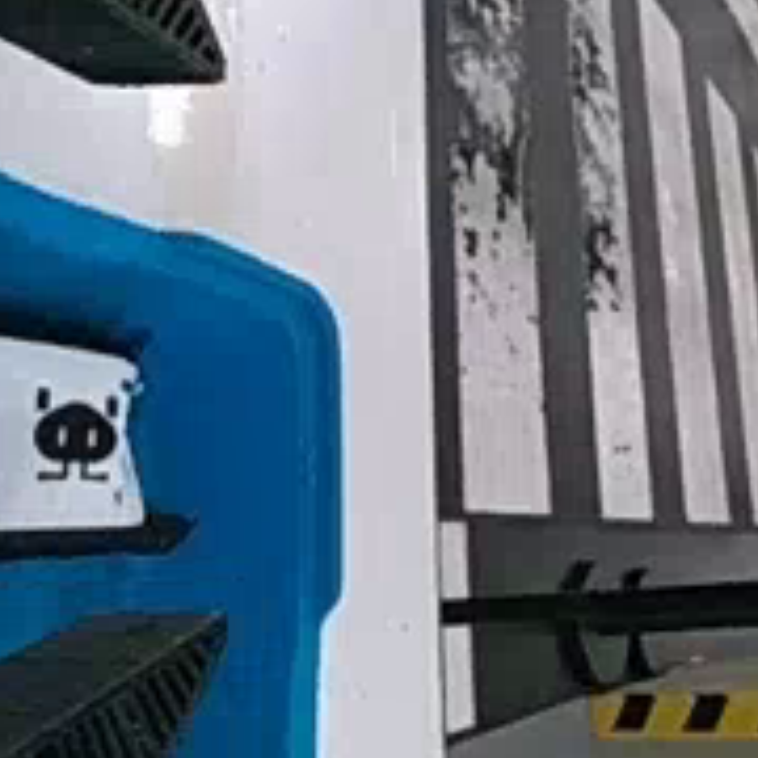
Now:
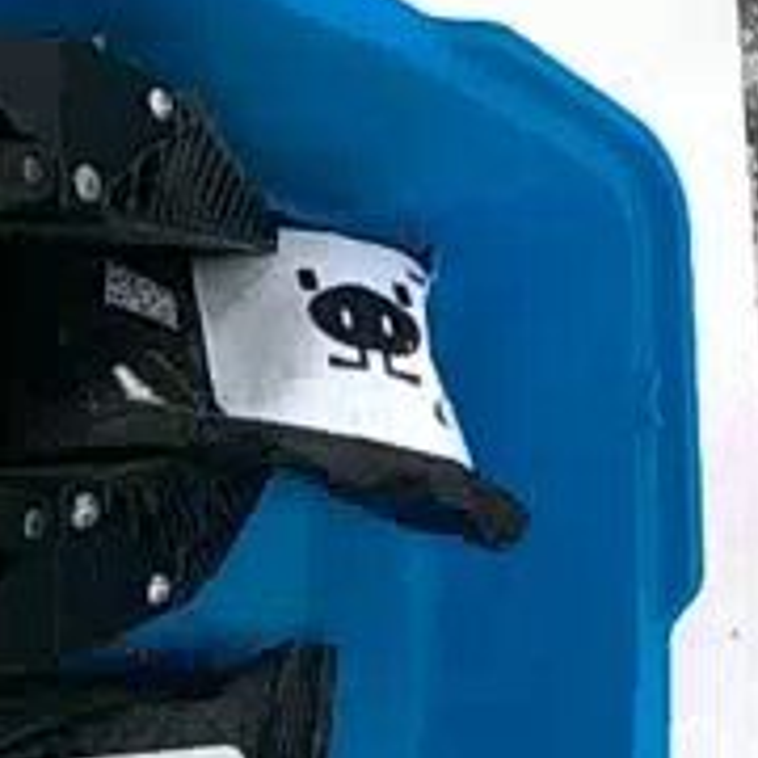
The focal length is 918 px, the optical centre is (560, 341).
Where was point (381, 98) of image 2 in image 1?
[112, 278]
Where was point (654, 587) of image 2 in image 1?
[309, 596]
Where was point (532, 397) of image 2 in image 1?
[226, 467]
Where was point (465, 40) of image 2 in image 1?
[173, 242]
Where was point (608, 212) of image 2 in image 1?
[281, 339]
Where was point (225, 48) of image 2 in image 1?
[0, 255]
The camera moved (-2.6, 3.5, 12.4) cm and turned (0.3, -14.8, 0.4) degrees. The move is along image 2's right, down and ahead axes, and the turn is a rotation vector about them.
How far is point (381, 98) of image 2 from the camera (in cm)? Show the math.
In image 1: (112, 278)
Lens distortion: small
Without the rotation = (112, 278) rotated by (-0.3, 14.8, -0.4) degrees = (378, 290)
Parallax in y = 290 - 98 = 192 px
Pixels from centre = 290 - 341 = -51 px
Depth = (focal length × move down - pixels from centre × move ahead) / parallax = (918 × 3.5 - (-51) × 12.4) / 192 = (3213 - (-632.4)) / 192 = 3845.4 / 192 = 20.0 cm
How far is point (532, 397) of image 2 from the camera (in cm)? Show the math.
In image 1: (226, 467)
Lens distortion: small
Without the rotation = (226, 467) rotated by (-0.3, 14.8, -0.4) degrees = (477, 466)
Parallax in y = 466 - 397 = 69 px
Pixels from centre = 466 - 341 = 125 px
Depth = (focal length × move down - pixels from centre × move ahead) / parallax = (918 × 3.5 - 125 × 12.4) / 69 = (3213 - 1550) / 69 = 1663 / 69 = 24.1 cm
